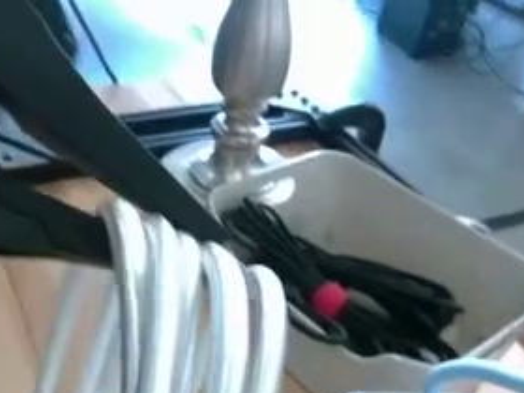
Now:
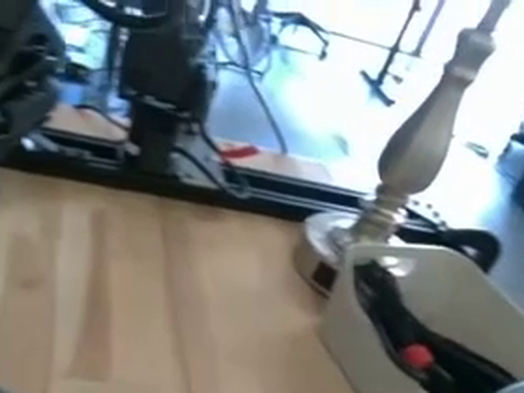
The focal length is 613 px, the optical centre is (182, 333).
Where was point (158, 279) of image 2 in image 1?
[3, 307]
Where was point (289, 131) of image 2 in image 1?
[137, 38]
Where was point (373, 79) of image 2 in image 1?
out of view
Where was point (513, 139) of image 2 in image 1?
out of view
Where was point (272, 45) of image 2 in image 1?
out of view
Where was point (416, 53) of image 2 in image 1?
out of view
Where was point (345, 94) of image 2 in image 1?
out of view
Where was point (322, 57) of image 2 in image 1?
out of view
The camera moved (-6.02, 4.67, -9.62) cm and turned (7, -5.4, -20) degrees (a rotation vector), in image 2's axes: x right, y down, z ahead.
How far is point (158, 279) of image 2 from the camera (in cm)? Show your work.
In image 1: (3, 307)
Lens distortion: small
Corrected for the turn = (3, 307) rotated by (-7, 5.4, 20) degrees = (70, 332)
Parallax in x = 70 - 158 = -88 px
Pixels from centre = 70 - 182 = -112 px
Depth = (focal length * move right - pixels from centre * move ahead) / parallax = (613 * (-6.02) - (-112) * (-9.62)) / (-88) = (-3690.26 - 1077.44) / (-88) = -4767.7 / (-88) = 54.2 cm
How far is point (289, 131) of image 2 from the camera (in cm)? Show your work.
In image 1: (137, 38)
Lens distortion: small
Corrected for the turn = (137, 38) rotated by (-7, 5.4, 20) degrees = (281, 135)
Parallax in x = 281 - 289 = -8 px, too small to triangulate
Depth by eye: about 322.7 cm
